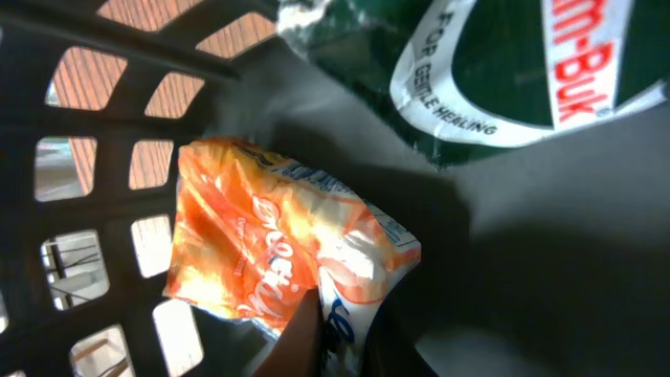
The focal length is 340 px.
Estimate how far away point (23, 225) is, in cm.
8.5
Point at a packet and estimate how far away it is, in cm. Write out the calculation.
Pixel: (280, 235)
Edge pixels: (247, 317), (316, 168)
Size in pixels = sqrt((316 - 247)^2 + (317 - 168)^2) = 164 px
True size: about 4.3 cm
Depth = focal length * true size / size in pixels = 340 * 4.3 / 164 = 8.9 cm
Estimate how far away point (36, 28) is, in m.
0.065
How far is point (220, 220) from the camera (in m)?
0.092
